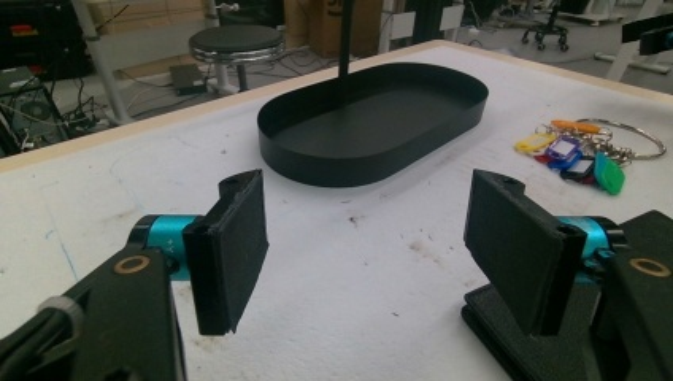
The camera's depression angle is 37°.
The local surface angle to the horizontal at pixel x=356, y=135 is 1°.
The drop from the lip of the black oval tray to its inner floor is 3.0 centimetres.
